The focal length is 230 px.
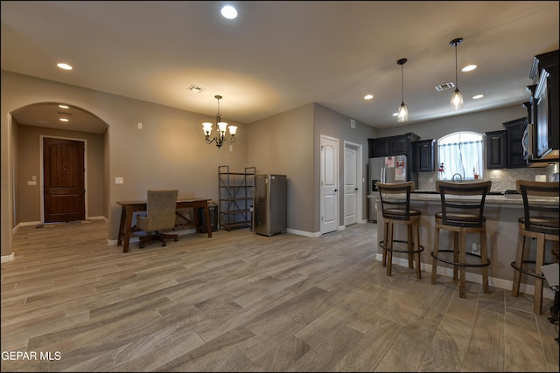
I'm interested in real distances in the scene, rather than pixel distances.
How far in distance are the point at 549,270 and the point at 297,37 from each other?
2.87 metres

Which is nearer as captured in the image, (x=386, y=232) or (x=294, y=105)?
(x=386, y=232)

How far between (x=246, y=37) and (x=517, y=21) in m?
2.73

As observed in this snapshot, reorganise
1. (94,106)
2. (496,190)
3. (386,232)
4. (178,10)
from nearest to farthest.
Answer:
(178,10) → (386,232) → (94,106) → (496,190)

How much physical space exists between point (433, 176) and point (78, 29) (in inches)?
281

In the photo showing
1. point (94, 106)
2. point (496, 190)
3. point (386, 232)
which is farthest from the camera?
point (496, 190)

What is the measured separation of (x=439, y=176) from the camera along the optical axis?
5.88m

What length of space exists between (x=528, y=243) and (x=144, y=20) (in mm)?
4324

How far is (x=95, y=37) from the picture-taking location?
250cm

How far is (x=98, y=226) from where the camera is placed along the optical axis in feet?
19.3

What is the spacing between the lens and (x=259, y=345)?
1.60 metres

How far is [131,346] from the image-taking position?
5.23 feet

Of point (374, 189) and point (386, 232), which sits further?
point (374, 189)

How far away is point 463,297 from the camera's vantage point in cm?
222

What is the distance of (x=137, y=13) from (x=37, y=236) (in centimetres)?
512

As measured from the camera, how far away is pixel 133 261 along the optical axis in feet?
10.7

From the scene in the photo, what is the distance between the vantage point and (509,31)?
2469 millimetres

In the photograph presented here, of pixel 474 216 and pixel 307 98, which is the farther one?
pixel 307 98

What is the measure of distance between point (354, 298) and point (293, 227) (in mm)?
2892

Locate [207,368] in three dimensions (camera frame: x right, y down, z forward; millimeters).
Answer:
(-437, 1103, 1412)

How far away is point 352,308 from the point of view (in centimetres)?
203

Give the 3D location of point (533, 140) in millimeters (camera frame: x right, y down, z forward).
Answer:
(3549, -650, 3266)

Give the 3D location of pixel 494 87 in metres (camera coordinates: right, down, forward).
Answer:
(3.61, -1.66, 3.91)
